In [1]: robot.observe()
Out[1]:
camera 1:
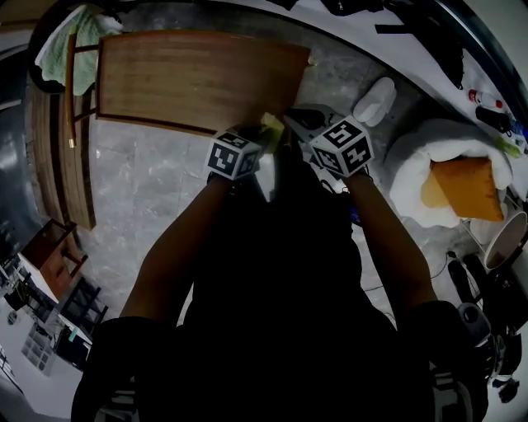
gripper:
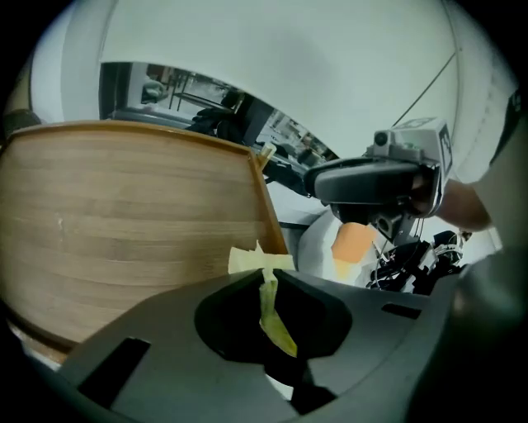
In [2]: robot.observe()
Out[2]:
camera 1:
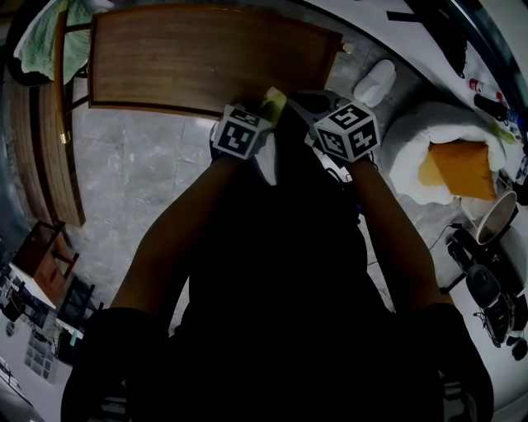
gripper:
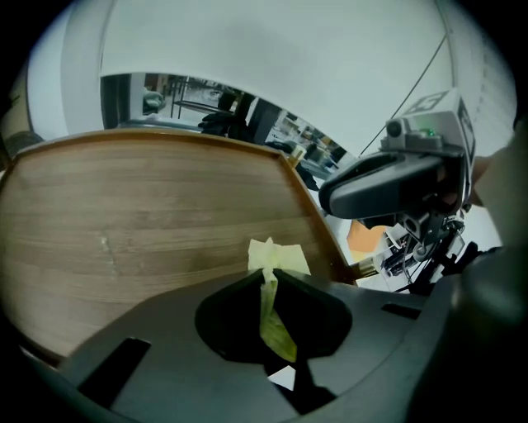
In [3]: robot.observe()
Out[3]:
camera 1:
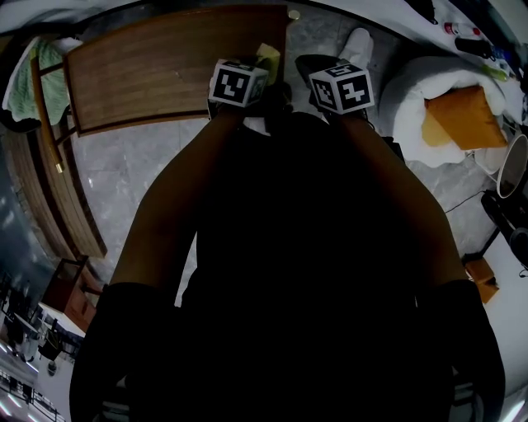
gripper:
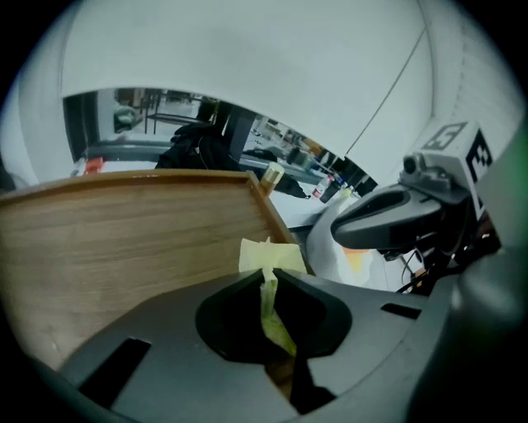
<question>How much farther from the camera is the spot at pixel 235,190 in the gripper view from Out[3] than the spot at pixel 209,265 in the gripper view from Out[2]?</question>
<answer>0.070 meters.</answer>
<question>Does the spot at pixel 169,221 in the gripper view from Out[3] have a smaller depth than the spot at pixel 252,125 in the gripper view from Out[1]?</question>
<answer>Yes.</answer>
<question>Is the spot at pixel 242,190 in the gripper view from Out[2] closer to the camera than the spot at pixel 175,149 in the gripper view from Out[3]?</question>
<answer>Yes.</answer>
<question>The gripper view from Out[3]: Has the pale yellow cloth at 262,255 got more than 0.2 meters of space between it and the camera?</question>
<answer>No.</answer>
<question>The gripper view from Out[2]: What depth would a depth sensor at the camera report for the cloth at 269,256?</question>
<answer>0.119 meters.</answer>
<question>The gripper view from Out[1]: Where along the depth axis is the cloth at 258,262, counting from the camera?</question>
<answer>0.117 meters.</answer>
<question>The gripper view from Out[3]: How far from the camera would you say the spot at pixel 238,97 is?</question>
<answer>0.388 meters.</answer>
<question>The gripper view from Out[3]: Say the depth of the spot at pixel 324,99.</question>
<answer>0.485 meters.</answer>
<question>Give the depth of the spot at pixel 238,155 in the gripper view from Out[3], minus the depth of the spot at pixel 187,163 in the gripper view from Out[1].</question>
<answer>0.477 meters.</answer>
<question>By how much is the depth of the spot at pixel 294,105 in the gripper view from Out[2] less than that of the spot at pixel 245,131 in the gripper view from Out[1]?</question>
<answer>0.113 meters.</answer>
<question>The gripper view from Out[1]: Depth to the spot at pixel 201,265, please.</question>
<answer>0.105 meters.</answer>
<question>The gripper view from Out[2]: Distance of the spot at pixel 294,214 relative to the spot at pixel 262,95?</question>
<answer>0.591 meters.</answer>
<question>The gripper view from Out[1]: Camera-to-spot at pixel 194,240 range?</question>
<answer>0.114 meters.</answer>
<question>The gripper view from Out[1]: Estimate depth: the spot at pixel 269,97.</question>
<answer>0.454 meters.</answer>
